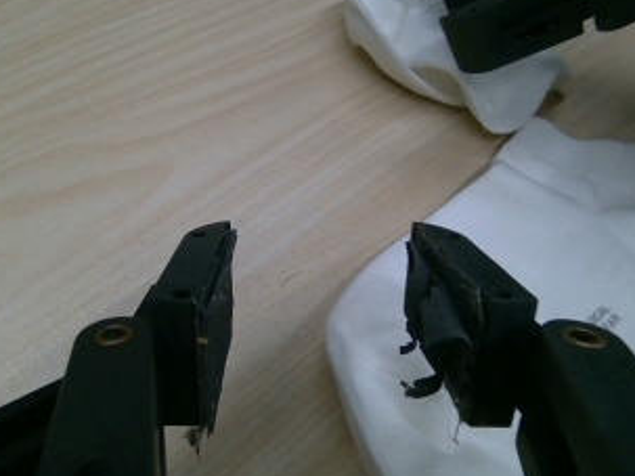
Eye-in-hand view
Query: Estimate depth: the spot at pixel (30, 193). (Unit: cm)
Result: Around 14.0cm.
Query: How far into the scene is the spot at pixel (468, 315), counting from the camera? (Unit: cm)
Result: Around 7.9cm.
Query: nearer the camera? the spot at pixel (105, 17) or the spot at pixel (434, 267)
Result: The spot at pixel (434, 267).
